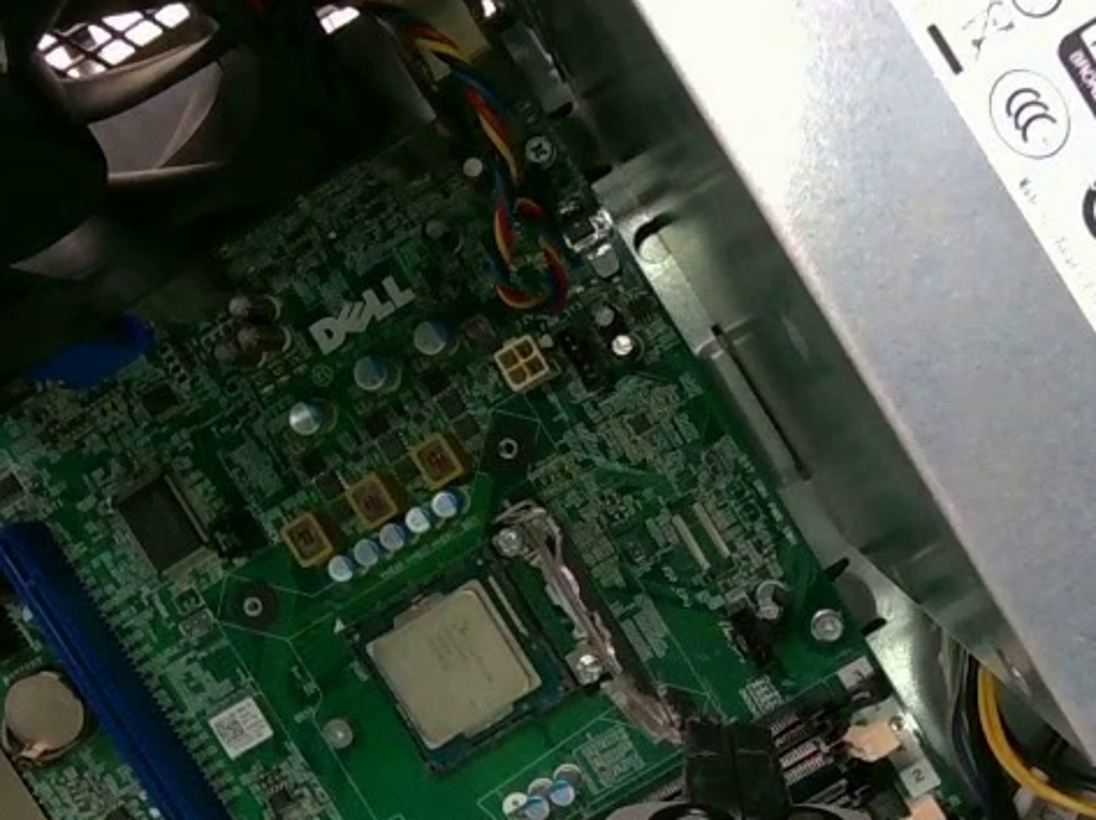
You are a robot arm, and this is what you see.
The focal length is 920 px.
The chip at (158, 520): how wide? Roughly 1.5 cm.
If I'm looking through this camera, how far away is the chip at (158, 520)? Roughly 22.4 cm.
